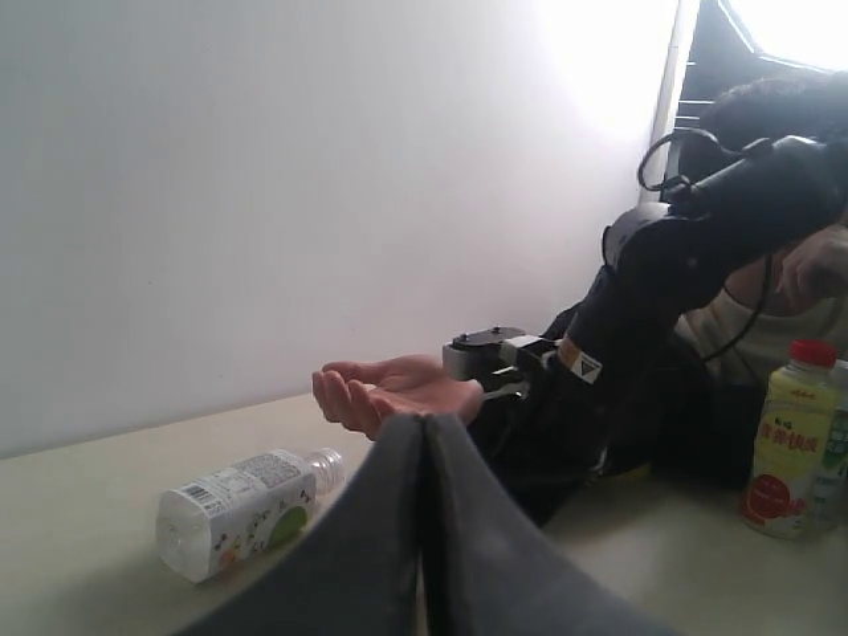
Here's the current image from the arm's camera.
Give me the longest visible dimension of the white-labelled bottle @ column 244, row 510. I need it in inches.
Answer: Approx. 6.8 in
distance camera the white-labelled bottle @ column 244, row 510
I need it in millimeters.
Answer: Approx. 500 mm
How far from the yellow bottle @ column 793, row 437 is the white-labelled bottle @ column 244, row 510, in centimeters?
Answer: Approx. 50.1 cm
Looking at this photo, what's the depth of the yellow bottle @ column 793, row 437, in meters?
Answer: Approx. 0.622 m
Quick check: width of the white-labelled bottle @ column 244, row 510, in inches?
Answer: Approx. 2.8 in
